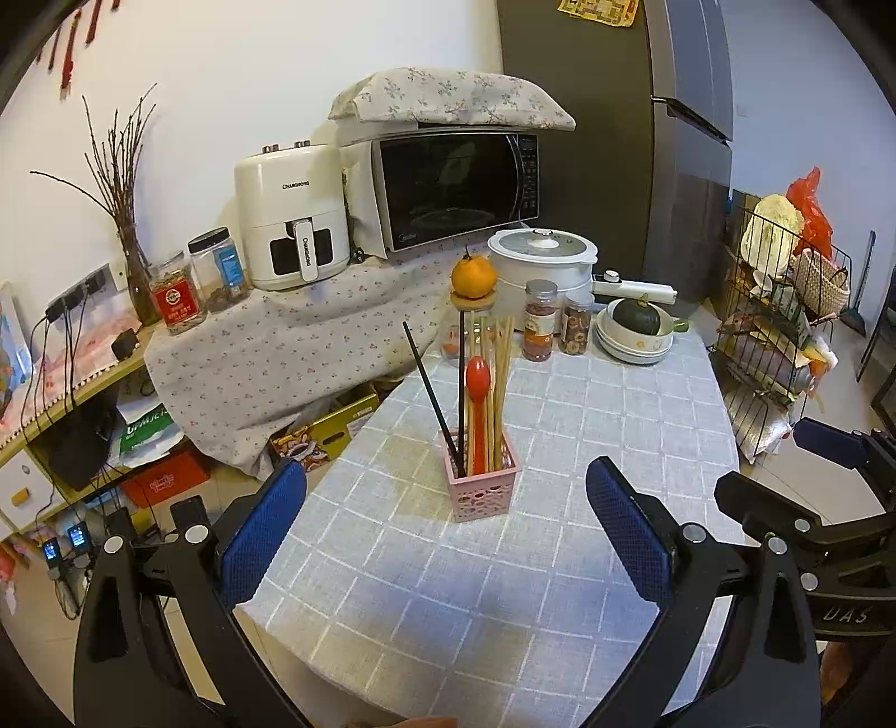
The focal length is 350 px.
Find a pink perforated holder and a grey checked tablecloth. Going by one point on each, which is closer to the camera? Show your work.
Pink perforated holder: pixel (482, 488), depth ≈ 36.0 cm
Grey checked tablecloth: pixel (561, 447), depth ≈ 48.6 cm
Depths: 36.0 < 48.6
Closer to the camera: pink perforated holder
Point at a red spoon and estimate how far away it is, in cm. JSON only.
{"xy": [477, 382], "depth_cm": 36.7}
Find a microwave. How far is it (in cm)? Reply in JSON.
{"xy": [448, 190], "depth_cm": 68.5}
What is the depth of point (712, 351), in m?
0.709
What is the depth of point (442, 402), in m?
0.583
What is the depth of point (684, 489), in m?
0.391
